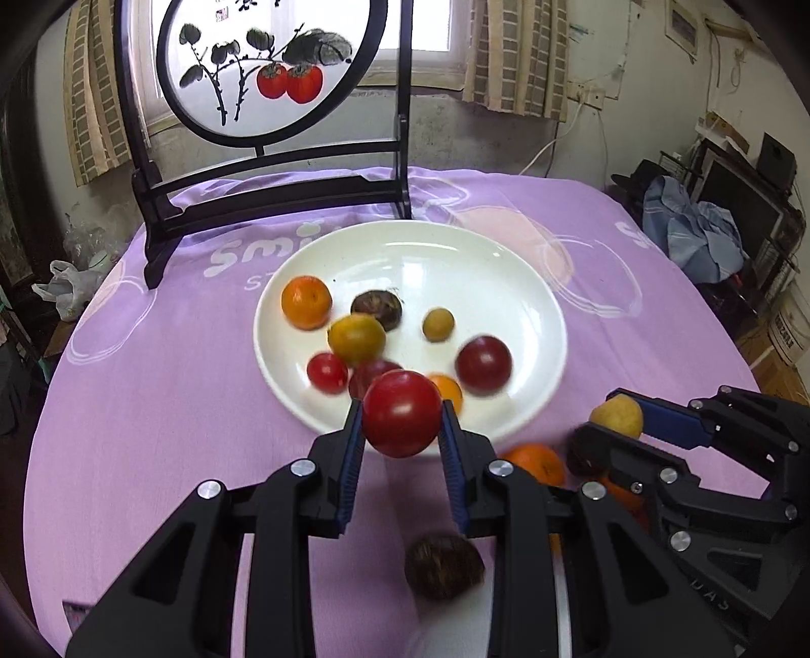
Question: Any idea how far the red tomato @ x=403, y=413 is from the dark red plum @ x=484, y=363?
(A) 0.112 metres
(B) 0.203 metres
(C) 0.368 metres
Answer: A

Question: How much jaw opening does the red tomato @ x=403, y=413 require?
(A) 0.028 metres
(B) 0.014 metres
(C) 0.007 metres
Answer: A

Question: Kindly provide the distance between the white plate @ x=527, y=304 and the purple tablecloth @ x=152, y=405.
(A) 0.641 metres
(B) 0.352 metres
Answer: B

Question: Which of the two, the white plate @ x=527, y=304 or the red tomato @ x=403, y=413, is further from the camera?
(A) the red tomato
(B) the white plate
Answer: B

